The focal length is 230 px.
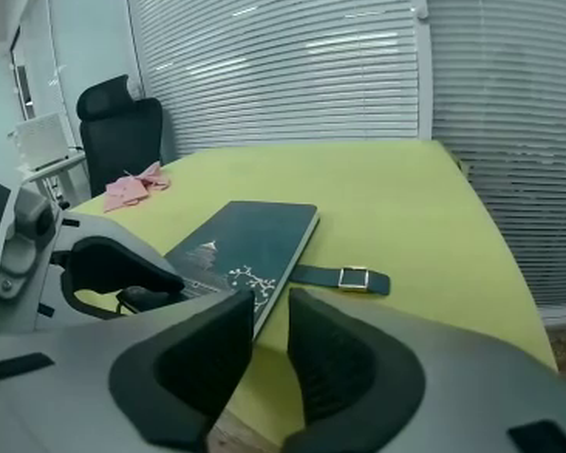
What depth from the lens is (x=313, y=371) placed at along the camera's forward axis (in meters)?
0.102

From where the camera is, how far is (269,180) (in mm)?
444

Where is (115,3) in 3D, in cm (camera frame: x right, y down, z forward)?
(-77.0, -94.7, 59.5)

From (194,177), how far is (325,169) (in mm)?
312

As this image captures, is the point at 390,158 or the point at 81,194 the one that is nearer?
the point at 390,158

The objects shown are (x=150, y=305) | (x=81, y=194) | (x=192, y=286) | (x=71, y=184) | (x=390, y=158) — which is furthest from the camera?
(x=81, y=194)

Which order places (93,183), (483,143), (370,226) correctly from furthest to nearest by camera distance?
(93,183) > (483,143) > (370,226)

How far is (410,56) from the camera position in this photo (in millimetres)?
435

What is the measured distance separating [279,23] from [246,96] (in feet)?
0.810

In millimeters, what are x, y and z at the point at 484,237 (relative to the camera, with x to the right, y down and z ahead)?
(219, 22, 214)

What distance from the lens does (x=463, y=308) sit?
0.161 m

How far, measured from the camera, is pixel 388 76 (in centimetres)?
48.4

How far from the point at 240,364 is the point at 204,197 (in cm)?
35.8

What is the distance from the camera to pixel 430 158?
0.421 metres

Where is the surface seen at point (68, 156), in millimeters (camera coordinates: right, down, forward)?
(-1168, -316, 957)

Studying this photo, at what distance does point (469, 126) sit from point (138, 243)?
0.741 metres

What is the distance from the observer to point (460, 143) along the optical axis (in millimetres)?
521

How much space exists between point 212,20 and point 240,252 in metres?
0.762

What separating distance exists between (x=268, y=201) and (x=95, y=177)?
3.398ft

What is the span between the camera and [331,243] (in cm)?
26.0

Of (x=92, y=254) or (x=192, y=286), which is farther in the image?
(x=192, y=286)

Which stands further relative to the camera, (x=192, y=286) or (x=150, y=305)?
(x=192, y=286)

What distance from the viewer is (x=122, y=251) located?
16.9cm
